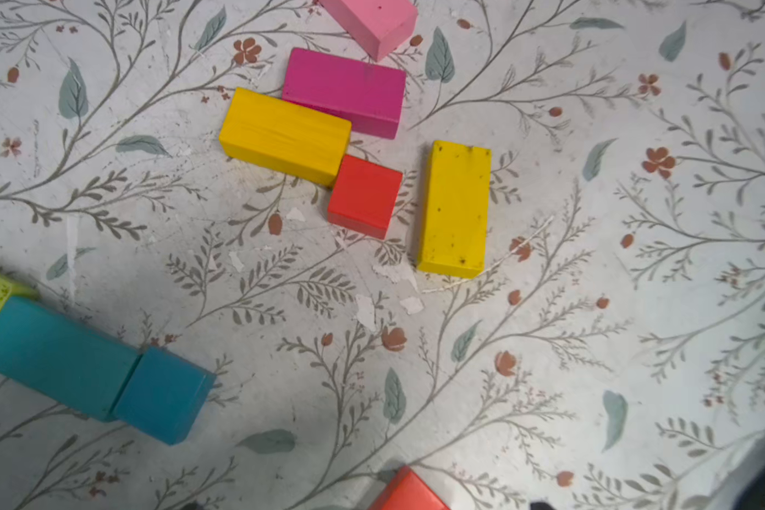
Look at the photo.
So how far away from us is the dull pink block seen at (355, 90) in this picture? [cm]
18.5cm
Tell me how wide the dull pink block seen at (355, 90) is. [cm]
3.0cm
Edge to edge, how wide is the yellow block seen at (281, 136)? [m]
0.031m
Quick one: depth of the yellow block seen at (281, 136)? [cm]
17.7cm
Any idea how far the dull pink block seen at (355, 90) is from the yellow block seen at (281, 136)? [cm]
4.4cm
